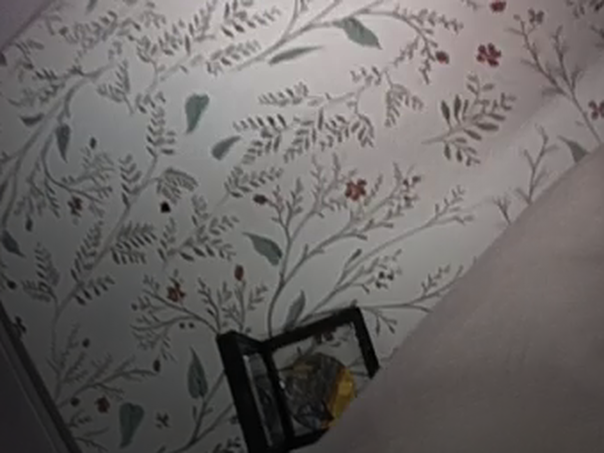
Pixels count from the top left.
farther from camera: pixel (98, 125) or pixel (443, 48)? Pixel (98, 125)
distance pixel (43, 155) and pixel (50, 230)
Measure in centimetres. 6.7 cm
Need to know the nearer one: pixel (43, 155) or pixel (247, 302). Pixel (247, 302)
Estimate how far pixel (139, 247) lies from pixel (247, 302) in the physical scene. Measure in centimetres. 9.2 cm
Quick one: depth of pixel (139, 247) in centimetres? 41.6 cm
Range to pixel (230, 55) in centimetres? 43.1 cm
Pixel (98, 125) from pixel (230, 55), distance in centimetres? 11.7 cm
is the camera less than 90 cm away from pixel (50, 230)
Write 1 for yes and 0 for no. 1
